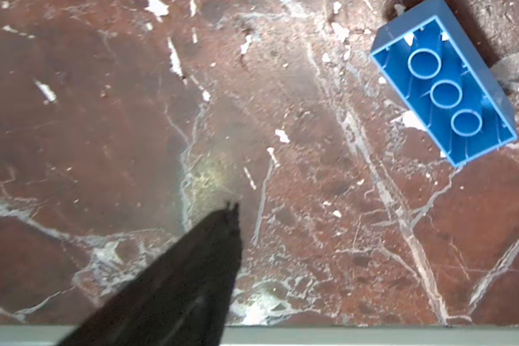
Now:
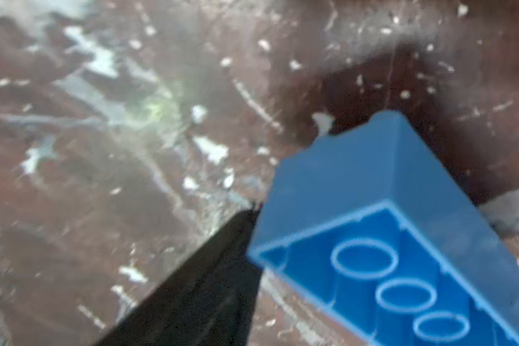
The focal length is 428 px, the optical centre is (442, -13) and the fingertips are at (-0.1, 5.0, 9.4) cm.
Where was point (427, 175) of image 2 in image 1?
[456, 29]
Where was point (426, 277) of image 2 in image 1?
[456, 79]
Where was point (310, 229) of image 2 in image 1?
[399, 37]
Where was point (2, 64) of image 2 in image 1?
out of view
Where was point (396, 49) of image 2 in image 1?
out of view
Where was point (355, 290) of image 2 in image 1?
[419, 88]
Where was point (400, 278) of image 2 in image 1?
[442, 79]
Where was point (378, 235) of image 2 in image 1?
[431, 43]
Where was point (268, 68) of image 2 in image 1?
out of view
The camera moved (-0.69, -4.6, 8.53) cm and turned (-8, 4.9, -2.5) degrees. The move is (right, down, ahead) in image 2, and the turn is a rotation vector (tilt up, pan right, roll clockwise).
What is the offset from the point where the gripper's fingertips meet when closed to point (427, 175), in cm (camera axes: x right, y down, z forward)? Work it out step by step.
Match in image 1: (456, 29)
Lens distortion: small
Corrected for the turn = (456, 29) rotated by (8, -4.9, 2.5) degrees = (419, -31)
Shift in y = -31 − 175 = -206 px
Pixels from centre = -31 − (-13) = -18 px
Depth = (focal length × move down − pixels from centre × move ahead) ÷ shift = (428 × (-4.6) − (-18) × 8.53) ÷ (-206) = (-1968.8 − (-153.54)) ÷ (-206) = -1815.26 ÷ (-206) = 8.8 cm
Right of the camera ≈ -0.3 cm
Down from the camera ≈ 3.6 cm
Offset = (right, down, depth) − fingertips = (-0.3, 3.6, 8.8) − (-0.1, 5.0, 9.4) = (-0.2, -1.4, -0.6) cm
Would closing now pinch that exact spot? maybe
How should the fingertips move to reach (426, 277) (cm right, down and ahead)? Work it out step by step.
Match in image 1: (456, 79)
Lens distortion: small
Corrected for the turn = (456, 79) rotated by (8, -4.9, 2.5) degrees = (417, 18)
Shift in y = 18 − 277 = -259 px
Pixels from centre = 18 − (-13) = 31 px
Depth = (focal length × move down − pixels from centre × move ahead) ÷ shift = (428 × (-4.6) − 31 × 8.53) ÷ (-259) = (-1968.8 − 264.43) ÷ (-259) = -2233.23 ÷ (-259) = 8.6 cm
Right of the camera ≈ -0.3 cm
Down from the camera ≈ 5.5 cm
Offset = (right, down, depth) − fingertips = (-0.3, 5.5, 8.6) − (-0.1, 5.0, 9.4) = (-0.2, 0.5, -0.8) cm
Would closing now pinch that exact spot? yes
